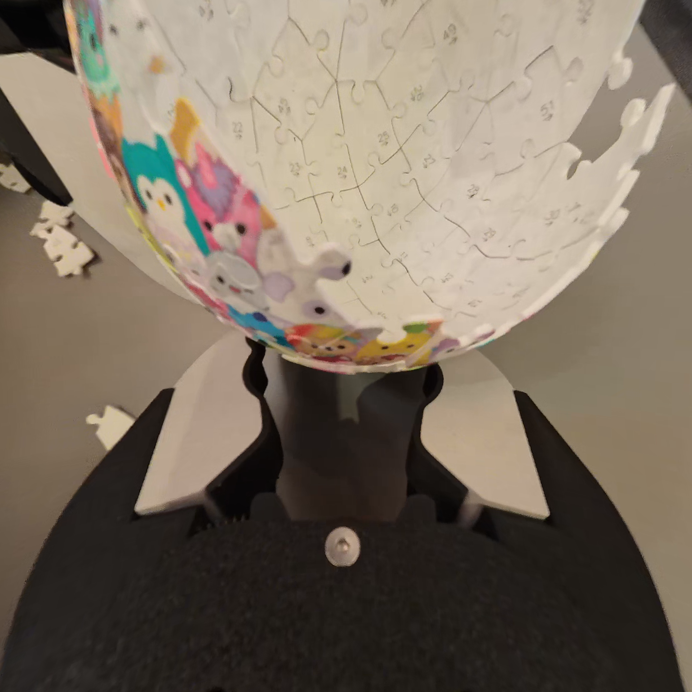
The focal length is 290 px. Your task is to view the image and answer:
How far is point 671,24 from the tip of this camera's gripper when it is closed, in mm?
242

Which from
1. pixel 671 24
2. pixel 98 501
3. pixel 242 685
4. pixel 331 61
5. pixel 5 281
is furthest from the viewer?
pixel 5 281

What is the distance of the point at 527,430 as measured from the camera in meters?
0.075

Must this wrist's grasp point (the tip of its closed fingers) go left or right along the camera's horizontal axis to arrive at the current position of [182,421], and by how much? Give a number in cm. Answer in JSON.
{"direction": "left", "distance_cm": 4.2}

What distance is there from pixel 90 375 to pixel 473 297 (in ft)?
0.668

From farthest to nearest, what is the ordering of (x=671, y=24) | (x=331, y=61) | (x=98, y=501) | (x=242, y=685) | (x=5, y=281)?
(x=5, y=281) → (x=671, y=24) → (x=331, y=61) → (x=98, y=501) → (x=242, y=685)

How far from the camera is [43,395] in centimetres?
16.8

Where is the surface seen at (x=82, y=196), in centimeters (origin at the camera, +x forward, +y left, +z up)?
(10.2, 9.3, 5.3)

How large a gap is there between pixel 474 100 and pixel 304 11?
0.052 m

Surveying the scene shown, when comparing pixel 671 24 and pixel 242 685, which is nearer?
pixel 242 685

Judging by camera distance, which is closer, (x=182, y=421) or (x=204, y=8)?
(x=204, y=8)

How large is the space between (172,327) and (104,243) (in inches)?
3.13

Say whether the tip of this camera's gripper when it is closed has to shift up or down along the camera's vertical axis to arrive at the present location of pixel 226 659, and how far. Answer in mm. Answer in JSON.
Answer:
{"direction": "down", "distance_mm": 51}

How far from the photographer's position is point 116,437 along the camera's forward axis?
15.5cm

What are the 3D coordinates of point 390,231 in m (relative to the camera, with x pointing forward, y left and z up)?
(0.102, -0.016, 0.040)

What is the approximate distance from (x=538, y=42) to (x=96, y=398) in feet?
0.773

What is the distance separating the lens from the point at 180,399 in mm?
82

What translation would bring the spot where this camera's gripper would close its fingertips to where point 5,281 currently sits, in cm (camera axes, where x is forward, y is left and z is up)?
(4.7, 22.2, 3.2)

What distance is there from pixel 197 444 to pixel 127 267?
16.3cm

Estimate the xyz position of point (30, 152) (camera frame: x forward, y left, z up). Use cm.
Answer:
(9.4, 10.3, 6.3)

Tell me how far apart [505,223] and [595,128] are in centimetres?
13.6

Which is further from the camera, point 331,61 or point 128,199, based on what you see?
point 331,61

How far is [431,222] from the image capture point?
0.320 ft

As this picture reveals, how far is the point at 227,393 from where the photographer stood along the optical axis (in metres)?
0.084

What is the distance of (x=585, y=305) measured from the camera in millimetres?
136

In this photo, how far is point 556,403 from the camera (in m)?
0.129

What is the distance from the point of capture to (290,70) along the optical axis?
80 mm
